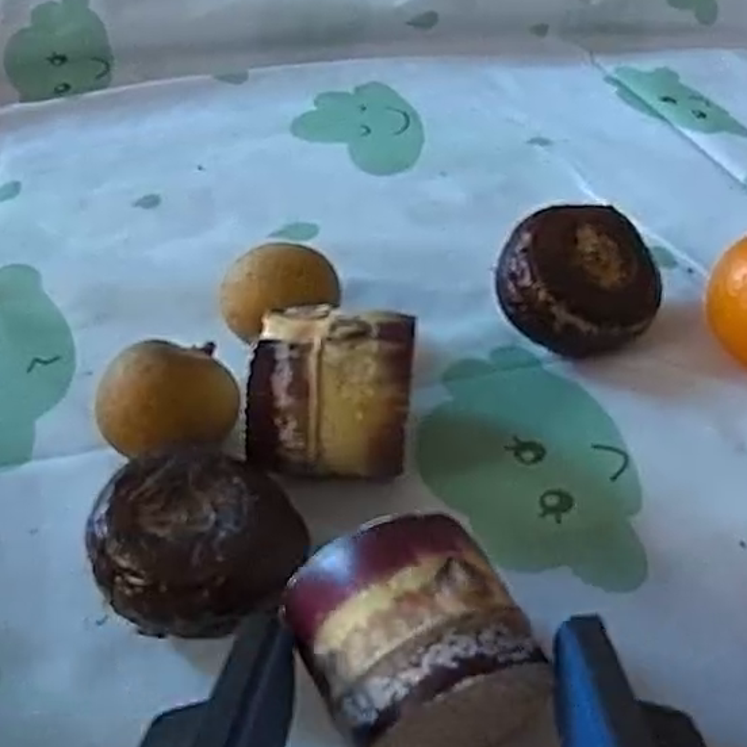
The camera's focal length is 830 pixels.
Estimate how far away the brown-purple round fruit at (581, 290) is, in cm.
19.2
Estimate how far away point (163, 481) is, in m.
0.13
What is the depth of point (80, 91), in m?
0.29
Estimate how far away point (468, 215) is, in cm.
23.1
